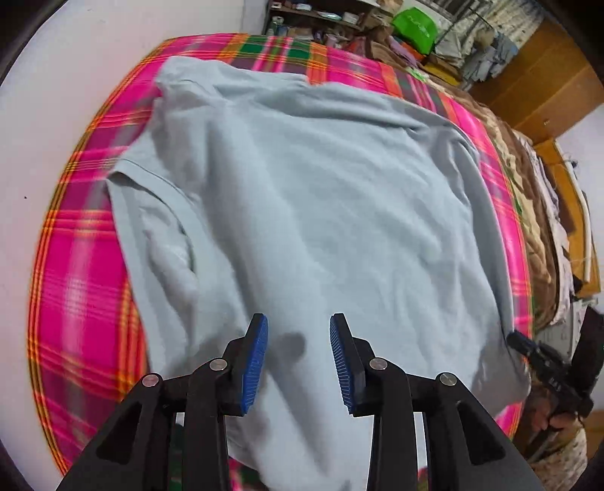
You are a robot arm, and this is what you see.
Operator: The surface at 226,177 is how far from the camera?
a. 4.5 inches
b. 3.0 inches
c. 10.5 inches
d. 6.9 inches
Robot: d.
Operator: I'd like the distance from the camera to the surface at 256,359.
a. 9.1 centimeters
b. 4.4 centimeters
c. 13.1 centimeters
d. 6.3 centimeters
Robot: a.
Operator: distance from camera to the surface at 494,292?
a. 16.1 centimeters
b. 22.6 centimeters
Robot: b.
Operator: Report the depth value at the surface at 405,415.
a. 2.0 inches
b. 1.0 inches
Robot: a.
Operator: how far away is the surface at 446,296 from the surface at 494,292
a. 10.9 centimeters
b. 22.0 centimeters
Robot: a.
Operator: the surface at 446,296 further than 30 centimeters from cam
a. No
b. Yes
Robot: a.
